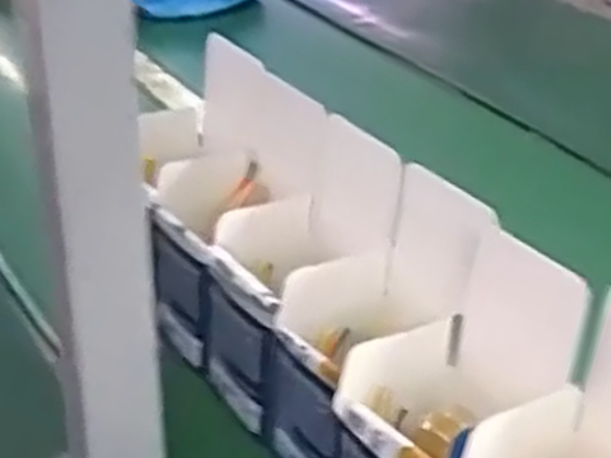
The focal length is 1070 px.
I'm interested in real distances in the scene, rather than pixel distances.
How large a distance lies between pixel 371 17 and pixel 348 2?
6.1 cm

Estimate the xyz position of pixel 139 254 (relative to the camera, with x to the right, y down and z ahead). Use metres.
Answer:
(-0.078, 0.012, 0.506)

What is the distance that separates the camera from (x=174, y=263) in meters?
0.723

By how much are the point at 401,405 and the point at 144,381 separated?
14.3 cm

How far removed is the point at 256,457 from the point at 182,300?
0.119 meters

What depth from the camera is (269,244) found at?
0.704 m

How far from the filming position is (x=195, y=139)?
33.73 inches

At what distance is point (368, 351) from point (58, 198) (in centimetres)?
18.5

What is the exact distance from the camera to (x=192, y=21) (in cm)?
141.9

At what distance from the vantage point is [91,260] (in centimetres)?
49.3

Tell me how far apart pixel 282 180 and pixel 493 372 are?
23.5 cm

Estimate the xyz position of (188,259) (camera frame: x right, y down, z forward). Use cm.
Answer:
(-7.7, 2.0, 70.7)

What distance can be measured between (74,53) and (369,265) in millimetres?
266

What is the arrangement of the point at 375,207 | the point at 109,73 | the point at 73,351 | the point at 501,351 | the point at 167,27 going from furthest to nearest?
1. the point at 167,27
2. the point at 375,207
3. the point at 501,351
4. the point at 73,351
5. the point at 109,73

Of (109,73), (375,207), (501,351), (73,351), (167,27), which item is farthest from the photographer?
(167,27)

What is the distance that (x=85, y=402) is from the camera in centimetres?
53.1

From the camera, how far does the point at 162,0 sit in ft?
4.554

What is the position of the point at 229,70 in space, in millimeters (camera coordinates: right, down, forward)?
(-54, -112, 768)

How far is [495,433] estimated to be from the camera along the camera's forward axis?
0.513 meters

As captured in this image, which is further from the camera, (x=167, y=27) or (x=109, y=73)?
(x=167, y=27)

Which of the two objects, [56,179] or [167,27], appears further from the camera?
[167,27]

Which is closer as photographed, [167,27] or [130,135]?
[130,135]

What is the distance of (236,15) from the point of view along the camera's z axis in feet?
4.763
